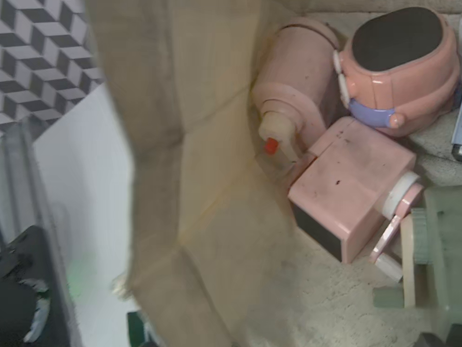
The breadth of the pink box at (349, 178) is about 2.2 in.
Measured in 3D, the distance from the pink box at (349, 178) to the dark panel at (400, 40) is 3.2 in.
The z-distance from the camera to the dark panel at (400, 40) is 7.2 in.
